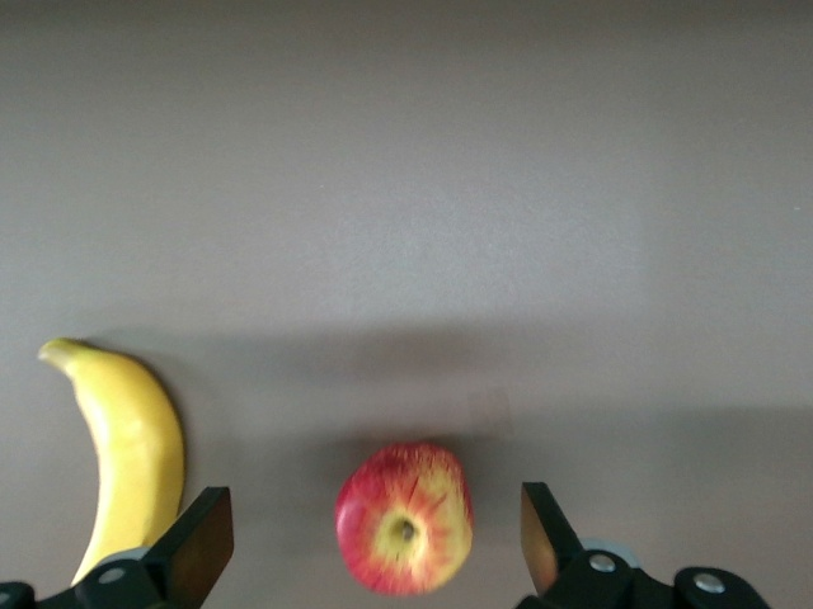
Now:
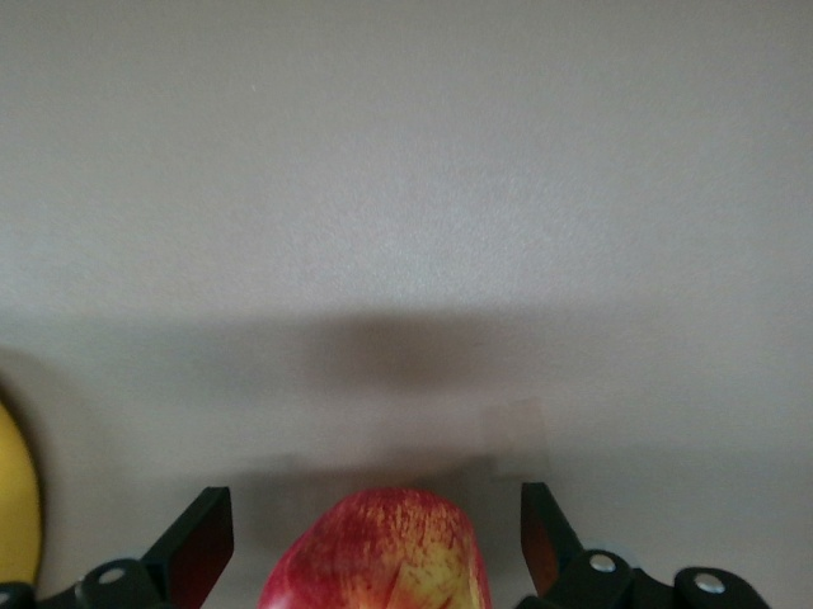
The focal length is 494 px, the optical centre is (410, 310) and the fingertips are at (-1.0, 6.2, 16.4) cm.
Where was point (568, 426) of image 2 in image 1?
[525, 407]
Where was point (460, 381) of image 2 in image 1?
[455, 376]
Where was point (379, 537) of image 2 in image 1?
[405, 463]
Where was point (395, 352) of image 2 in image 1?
[413, 355]
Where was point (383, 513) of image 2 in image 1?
[407, 453]
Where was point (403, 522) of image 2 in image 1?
[419, 457]
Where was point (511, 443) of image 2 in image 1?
[487, 417]
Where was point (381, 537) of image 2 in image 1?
[407, 463]
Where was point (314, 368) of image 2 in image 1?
[360, 367]
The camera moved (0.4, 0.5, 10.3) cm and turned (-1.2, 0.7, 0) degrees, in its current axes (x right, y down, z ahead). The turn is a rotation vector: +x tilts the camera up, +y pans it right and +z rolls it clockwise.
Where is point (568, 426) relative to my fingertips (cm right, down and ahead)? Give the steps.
Match in image 1: (525, 407)
Lens distortion: small
With the camera's turn undone = (525, 407) rotated by (1.2, -0.7, 0) degrees = (518, 396)
Parallax in x = 518 − 568 = -50 px
Pixels from centre = 518 − 410 = 108 px
Depth = (focal length × move right − pixels from centre × move ahead) ÷ parallax = (494 × 0.4 − 108 × 10.3) ÷ (-50) = (197.6 − 1112.4) ÷ (-50) = -914.8 ÷ (-50) = 18.3 cm
Right of the camera = (x − centre x) × depth ÷ focal length = (568 − 410) × 18.3 ÷ 494 = 5.9 cm
Down from the camera = (y − centre y) × depth ÷ focal length = (426 − 310) × 18.3 ÷ 494 = 4.3 cm
From the fingertips = (right, down, depth) − fingertips = (5.9, 4.3, 18.3) − (-1.0, 6.2, 16.4) = (6.9, -1.9, 1.9) cm
Between the fingers? no
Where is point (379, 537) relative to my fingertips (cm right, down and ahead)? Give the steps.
Match in image 1: (405, 463)
Lens distortion: small
With the camera's turn undone = (405, 463) rotated by (1.2, -0.7, 0) degrees = (399, 452)
Parallax in y = 452 − 537 = -85 px
Pixels from centre = 452 − 310 = 142 px
Depth = (focal length × move down − pixels from centre × move ahead) ÷ parallax = (494 × 0.5 − 142 × 10.3) ÷ (-85) = (247 − 1462.6) ÷ (-85) = -1215.6 ÷ (-85) = 14.3 cm
Right of the camera = (x − centre x) × depth ÷ focal length = (379 − 410) × 14.3 ÷ 494 = -0.9 cm
Down from the camera = (y − centre y) × depth ÷ focal length = (537 − 310) × 14.3 ÷ 494 = 6.6 cm
From the fingertips = (right, down, depth) − fingertips = (-0.9, 6.6, 14.3) − (-1.0, 6.2, 16.4) = (0.1, 0.4, -2.1) cm
Between the fingers? yes
